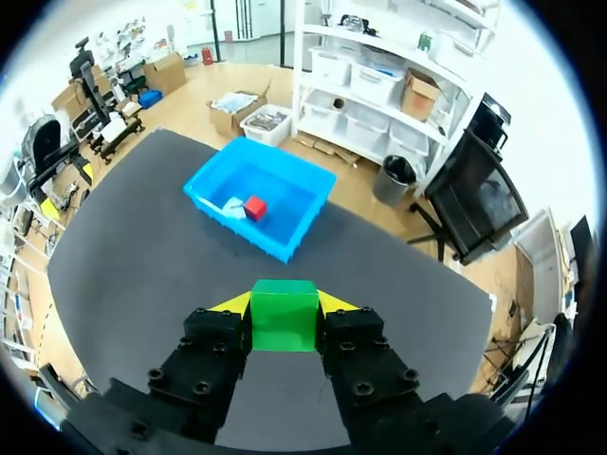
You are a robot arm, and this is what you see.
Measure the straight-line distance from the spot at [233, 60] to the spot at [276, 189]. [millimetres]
3764 millimetres.
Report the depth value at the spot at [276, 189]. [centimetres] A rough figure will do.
41 centimetres.
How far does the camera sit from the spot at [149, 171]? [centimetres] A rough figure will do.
43 centimetres.
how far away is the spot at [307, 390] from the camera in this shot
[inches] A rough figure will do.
9 inches.
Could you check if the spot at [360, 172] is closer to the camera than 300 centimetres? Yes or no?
Yes.
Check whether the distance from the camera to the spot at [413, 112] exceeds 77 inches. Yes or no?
No.
